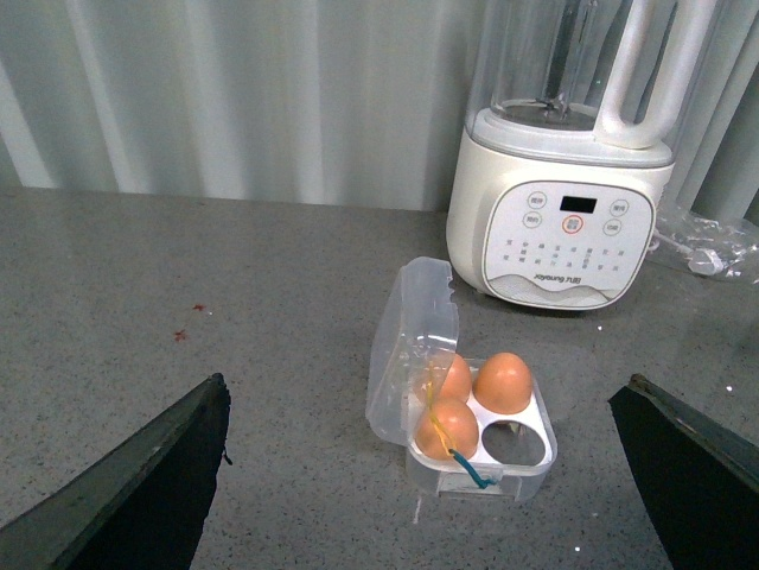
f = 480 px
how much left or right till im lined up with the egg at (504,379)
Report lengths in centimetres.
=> right 8.2
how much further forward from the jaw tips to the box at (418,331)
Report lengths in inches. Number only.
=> 4.7
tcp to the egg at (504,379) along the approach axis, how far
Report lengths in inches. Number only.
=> 7.4
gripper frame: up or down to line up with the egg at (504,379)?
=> down
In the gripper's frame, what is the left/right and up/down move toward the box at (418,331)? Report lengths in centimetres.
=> right 1.1, down 6.8
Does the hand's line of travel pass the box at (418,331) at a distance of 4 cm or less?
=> No.
